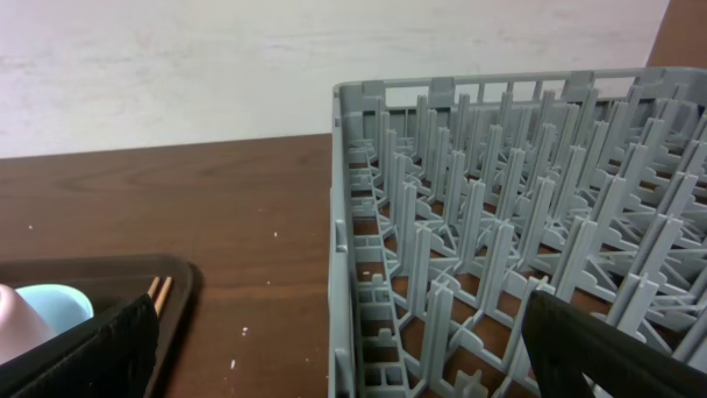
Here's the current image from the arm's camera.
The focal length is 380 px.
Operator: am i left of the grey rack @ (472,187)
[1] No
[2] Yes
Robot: [2] Yes
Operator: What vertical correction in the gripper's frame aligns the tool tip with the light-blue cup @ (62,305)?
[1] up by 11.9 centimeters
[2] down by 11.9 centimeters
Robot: [2] down by 11.9 centimeters
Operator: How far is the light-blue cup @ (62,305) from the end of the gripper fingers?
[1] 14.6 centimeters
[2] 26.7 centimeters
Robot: [2] 26.7 centimeters
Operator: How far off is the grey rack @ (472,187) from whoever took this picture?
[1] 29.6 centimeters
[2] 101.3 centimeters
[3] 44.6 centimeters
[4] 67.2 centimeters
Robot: [1] 29.6 centimeters
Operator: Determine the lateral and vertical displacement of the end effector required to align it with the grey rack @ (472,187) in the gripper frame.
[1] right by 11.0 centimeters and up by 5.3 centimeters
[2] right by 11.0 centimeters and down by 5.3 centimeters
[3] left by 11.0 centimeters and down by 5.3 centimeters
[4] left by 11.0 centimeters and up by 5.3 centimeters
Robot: [2] right by 11.0 centimeters and down by 5.3 centimeters
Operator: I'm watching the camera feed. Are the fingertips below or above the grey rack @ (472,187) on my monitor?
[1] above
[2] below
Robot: [2] below
